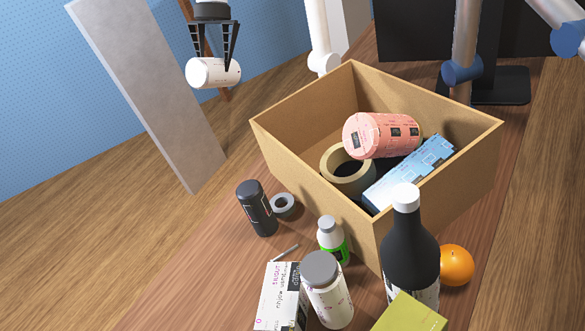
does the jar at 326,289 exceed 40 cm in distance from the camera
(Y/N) Y
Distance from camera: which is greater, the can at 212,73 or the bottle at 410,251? the can
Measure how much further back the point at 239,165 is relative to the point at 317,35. about 142.5 cm
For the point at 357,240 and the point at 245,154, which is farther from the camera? the point at 245,154
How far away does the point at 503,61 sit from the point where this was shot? about 102.2 cm
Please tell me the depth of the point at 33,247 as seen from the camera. about 235.2 cm
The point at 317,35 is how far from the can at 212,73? about 35.0 cm
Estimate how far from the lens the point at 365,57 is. about 122.5 cm
